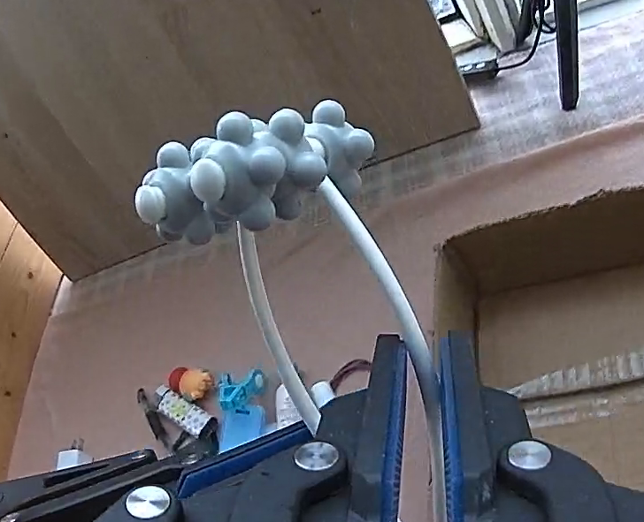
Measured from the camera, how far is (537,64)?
45.5cm

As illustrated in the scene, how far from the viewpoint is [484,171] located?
0.408m

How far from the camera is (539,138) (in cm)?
40.7

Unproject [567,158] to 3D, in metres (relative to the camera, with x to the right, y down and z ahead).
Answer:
(0.183, -0.076, 0.374)

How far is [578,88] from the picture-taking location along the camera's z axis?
0.412 metres

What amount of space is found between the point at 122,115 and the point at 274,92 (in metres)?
0.159

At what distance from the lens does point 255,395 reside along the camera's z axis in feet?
1.310

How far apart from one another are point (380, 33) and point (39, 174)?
0.414 metres

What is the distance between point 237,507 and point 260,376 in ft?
1.122

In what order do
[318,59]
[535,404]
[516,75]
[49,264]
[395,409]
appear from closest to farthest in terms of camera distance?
[395,409] < [535,404] < [318,59] < [516,75] < [49,264]

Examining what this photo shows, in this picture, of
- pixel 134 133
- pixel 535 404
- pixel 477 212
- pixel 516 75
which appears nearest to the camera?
pixel 535 404

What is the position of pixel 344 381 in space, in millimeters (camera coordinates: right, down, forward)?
(14, 85, 378)

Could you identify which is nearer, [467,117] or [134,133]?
[467,117]

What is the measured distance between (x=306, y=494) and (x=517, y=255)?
0.879 feet

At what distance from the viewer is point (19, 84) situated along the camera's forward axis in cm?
48.4

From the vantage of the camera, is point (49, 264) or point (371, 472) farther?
point (49, 264)

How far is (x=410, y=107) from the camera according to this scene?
44.6 centimetres

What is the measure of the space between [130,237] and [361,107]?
316mm

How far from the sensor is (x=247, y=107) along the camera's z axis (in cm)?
46.8

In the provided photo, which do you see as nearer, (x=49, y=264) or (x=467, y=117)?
(x=467, y=117)

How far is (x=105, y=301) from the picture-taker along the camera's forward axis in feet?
1.995

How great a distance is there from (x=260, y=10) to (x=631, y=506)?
42.2 centimetres

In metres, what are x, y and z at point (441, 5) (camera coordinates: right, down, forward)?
(0.121, -0.271, 0.524)
